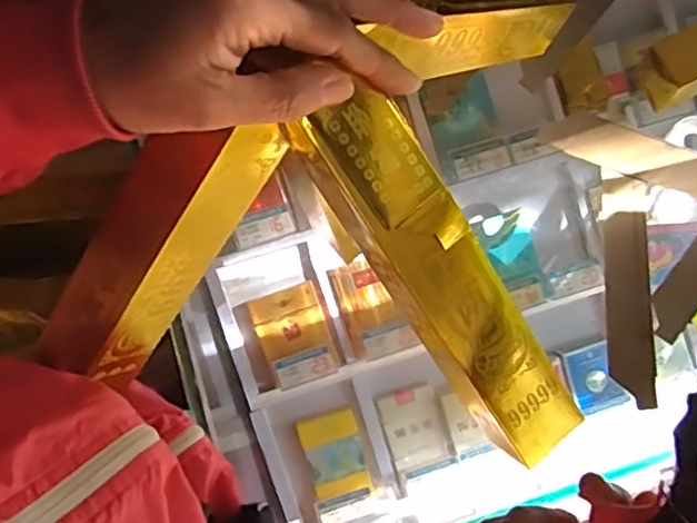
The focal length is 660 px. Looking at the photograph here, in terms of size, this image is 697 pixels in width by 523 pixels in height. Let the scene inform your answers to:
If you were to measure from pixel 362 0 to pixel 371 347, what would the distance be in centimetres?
39.5

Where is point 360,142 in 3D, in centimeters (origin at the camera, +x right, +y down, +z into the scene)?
(0.6, -5.3, 29.3)

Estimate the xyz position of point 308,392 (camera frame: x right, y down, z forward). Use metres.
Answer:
(-0.038, 0.126, 0.638)

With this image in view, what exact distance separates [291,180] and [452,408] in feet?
0.879

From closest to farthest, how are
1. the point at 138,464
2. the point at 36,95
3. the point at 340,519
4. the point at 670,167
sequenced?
the point at 36,95
the point at 138,464
the point at 670,167
the point at 340,519

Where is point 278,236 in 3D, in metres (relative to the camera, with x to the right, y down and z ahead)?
(-0.065, -0.023, 0.621)

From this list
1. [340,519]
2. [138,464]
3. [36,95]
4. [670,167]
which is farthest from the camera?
[340,519]

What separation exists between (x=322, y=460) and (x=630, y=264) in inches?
13.39

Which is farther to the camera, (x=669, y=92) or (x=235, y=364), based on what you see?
(x=235, y=364)

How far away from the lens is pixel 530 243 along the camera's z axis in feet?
2.079

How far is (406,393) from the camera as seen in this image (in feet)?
2.086

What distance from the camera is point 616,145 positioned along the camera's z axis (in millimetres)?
503

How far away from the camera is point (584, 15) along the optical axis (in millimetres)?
536

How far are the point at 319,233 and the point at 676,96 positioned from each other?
329mm

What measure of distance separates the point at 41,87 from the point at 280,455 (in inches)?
18.23

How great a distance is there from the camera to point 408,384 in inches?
25.00

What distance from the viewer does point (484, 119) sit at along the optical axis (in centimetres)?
63.1

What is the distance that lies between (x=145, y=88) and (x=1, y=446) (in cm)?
14.2

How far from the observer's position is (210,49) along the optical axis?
0.253 metres

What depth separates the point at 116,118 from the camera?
268mm

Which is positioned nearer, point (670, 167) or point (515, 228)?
point (670, 167)

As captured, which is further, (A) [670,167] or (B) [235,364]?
(B) [235,364]

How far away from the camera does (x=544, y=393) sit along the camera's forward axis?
33.7 cm
